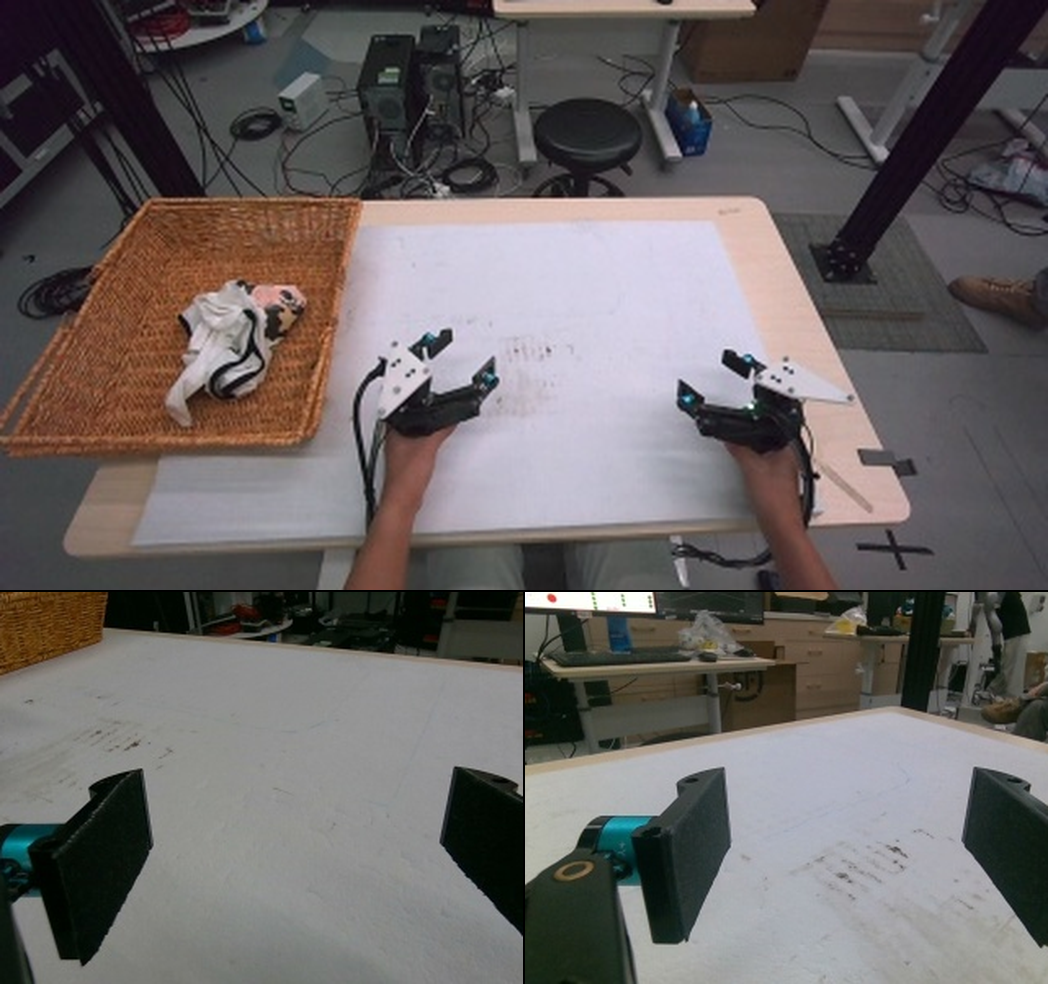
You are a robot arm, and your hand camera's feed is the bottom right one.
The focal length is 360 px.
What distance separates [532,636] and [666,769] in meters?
2.765

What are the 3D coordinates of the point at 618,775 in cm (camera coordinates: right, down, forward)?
(-14.8, -1.1, 32.9)

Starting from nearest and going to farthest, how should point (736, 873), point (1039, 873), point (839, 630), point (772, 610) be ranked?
point (1039, 873), point (736, 873), point (839, 630), point (772, 610)

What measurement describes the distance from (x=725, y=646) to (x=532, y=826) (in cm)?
152.0

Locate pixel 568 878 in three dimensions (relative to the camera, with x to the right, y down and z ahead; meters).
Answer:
(-0.038, 0.016, 0.065)

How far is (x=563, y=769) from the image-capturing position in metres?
0.350

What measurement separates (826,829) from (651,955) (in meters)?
0.132

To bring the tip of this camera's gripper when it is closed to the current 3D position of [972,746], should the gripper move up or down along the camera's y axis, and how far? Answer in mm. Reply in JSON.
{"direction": "up", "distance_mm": 54}

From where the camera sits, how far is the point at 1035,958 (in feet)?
0.491

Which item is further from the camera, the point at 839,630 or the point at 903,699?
the point at 839,630

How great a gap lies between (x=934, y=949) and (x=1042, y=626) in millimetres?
4940

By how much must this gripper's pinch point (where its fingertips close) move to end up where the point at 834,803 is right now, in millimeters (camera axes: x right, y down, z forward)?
(20, 11, 173)

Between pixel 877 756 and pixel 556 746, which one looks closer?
pixel 877 756

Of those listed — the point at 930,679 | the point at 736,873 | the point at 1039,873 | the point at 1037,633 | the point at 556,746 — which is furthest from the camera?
the point at 1037,633

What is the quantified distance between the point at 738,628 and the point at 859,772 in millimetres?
2399

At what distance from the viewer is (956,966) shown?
147 millimetres

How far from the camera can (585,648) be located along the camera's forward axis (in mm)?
1485

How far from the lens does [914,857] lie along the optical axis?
0.713 feet

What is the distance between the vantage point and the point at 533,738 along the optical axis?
7.666 feet

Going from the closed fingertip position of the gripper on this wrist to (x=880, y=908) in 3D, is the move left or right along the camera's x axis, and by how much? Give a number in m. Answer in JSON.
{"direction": "right", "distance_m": 0.029}

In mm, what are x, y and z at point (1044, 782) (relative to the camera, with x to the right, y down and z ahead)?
(252, -6, 325)

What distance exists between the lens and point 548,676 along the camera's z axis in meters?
2.246

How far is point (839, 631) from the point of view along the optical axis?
6.855ft

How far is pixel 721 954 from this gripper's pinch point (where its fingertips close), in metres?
0.096

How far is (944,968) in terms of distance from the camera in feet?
0.481

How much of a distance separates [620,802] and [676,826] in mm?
234

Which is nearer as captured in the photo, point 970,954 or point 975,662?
point 970,954
